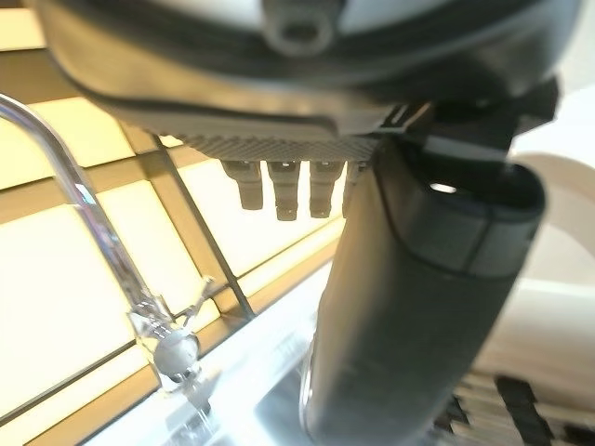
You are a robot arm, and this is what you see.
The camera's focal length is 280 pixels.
Which is closer: the spot at pixel column 399, row 303, the spot at pixel column 522, row 300?
=> The nearer one is the spot at pixel column 399, row 303.
Tell me the distance from the camera to the spot at pixel column 345, row 383. (Unit: metres)
=> It's roughly 0.075 m from the lens.
I'm wondering how far the spot at pixel column 537, row 266 is from the spot at pixel column 522, row 300. (Unit: metres)
=> Straight line: 0.043 m.
Tell me how far into the scene the spot at pixel column 485, row 271 sits, measured from the camera. (Unit: metres)
=> About 0.047 m from the camera.
Measure how far the spot at pixel column 360, row 420 and the spot at pixel column 396, row 360 are from each other. (Unit: metres)
=> Straight line: 0.031 m.
